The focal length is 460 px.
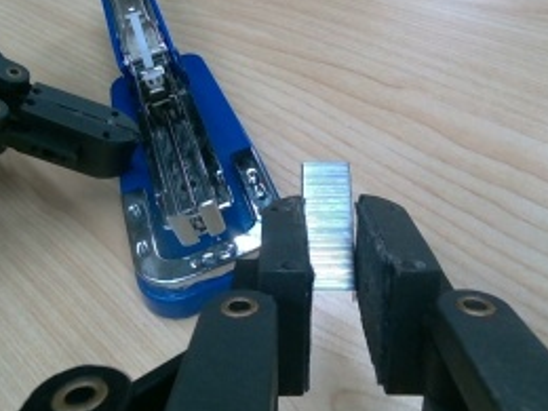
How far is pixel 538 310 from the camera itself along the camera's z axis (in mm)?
139

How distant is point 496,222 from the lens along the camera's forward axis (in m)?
0.161

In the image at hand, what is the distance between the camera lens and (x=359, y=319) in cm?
14.7

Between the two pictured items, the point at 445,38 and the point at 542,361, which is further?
the point at 445,38

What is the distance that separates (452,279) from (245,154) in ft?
0.286

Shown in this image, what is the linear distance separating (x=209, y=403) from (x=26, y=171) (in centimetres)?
19.9

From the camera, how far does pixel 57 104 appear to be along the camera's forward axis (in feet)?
0.544

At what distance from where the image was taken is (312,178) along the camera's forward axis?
0.324ft

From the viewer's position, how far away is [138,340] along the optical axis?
0.510 feet

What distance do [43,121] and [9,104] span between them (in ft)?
0.067

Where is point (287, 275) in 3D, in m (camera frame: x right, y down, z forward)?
(0.002, 0.011, 0.072)

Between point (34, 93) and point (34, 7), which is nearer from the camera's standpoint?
point (34, 93)

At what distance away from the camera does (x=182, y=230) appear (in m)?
0.137

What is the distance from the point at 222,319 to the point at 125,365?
102mm

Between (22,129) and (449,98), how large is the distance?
0.172 meters

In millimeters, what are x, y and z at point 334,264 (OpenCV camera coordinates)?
(12, 12, 94)

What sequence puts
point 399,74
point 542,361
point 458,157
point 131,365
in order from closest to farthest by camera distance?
point 542,361
point 131,365
point 458,157
point 399,74

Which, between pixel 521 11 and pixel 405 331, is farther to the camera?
pixel 521 11

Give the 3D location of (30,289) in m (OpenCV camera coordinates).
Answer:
(-0.091, 0.032, 0.175)

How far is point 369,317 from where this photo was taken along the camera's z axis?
3.25 inches

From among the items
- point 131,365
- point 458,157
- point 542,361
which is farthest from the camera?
point 458,157

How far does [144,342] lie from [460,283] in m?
0.107

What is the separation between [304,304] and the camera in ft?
0.237
